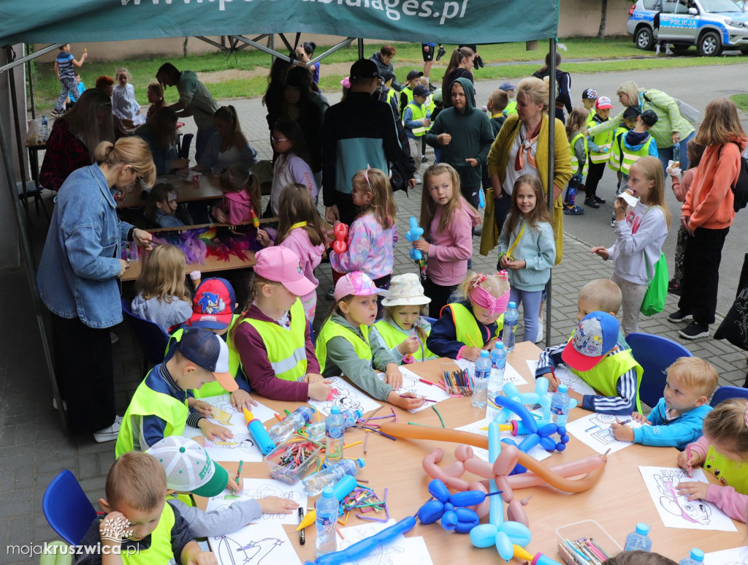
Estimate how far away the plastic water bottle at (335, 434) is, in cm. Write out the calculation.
Edges: (335, 404), (335, 462)
Real size: about 26.1 cm
Size in pixels = 462 - 404 = 58 px
Focal length: about 660 px
Distance from the camera = focal length * real size / size in pixels = 660 * 26.1 / 58 = 297.0 cm
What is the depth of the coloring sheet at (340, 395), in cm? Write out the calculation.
Edges: (329, 378), (377, 409)
Real size: about 29.8 cm
Size in pixels = sqrt((377 - 329)^2 + (409 - 378)^2) = 57 px
Distance from the camera = focal length * real size / size in pixels = 660 * 29.8 / 57 = 345.1 cm
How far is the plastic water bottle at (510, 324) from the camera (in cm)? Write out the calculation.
Edges: (513, 301), (507, 353)
Real size: about 31.2 cm
Size in pixels = sqrt((513 - 507)^2 + (353 - 301)^2) = 52 px
Distance from the camera = focal length * real size / size in pixels = 660 * 31.2 / 52 = 396.0 cm
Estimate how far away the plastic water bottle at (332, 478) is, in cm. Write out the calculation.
Edges: (303, 489), (365, 461)
Real size: about 29.2 cm
Size in pixels = sqrt((365 - 303)^2 + (489 - 461)^2) = 68 px
Distance from the camera = focal length * real size / size in pixels = 660 * 29.2 / 68 = 283.4 cm
